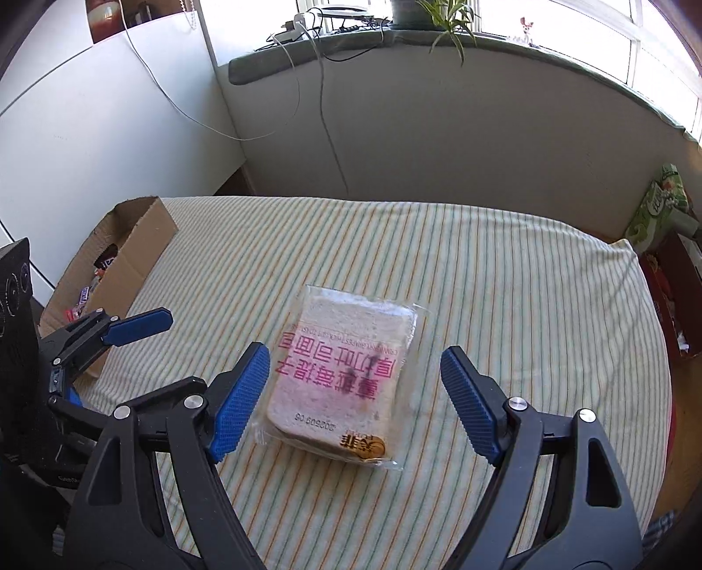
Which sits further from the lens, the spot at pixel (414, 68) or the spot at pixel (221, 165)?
the spot at pixel (221, 165)
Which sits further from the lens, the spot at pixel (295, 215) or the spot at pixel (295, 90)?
the spot at pixel (295, 90)
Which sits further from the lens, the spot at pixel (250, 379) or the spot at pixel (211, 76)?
the spot at pixel (211, 76)
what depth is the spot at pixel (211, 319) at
0.231 m
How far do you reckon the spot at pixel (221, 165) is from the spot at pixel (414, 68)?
0.538 m
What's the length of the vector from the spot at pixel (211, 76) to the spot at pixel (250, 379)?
0.747 m
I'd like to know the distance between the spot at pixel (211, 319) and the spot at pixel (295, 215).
0.150 m
